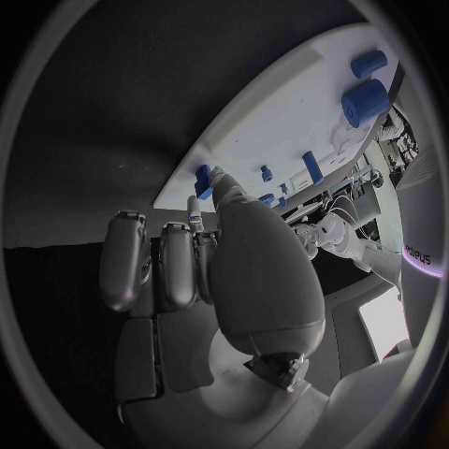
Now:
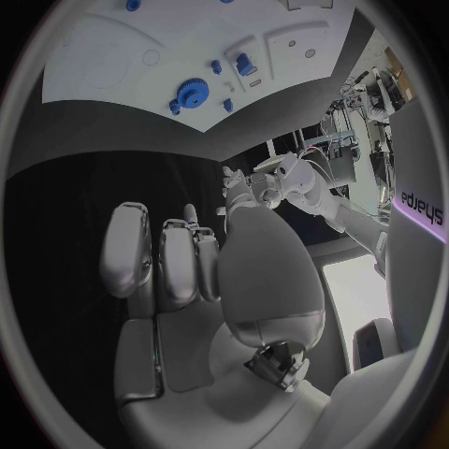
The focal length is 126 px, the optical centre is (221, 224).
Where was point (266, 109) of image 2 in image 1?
[304, 191]
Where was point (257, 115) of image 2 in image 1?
[297, 196]
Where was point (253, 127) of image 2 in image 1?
[292, 202]
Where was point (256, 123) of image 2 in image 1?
[295, 199]
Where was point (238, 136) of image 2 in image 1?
[280, 209]
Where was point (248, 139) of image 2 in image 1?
[286, 209]
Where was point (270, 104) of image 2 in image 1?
[308, 187]
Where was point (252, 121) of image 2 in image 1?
[292, 200]
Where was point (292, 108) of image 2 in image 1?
[323, 183]
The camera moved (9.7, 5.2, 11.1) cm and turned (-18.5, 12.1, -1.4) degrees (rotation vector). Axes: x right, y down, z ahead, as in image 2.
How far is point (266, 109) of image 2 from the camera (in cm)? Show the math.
Match in image 1: (304, 191)
Lens distortion: too large to triangulate
Depth: about 31.5 cm
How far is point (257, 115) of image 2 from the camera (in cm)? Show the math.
Match in image 1: (297, 196)
Lens distortion: too large to triangulate
Depth: about 34.3 cm
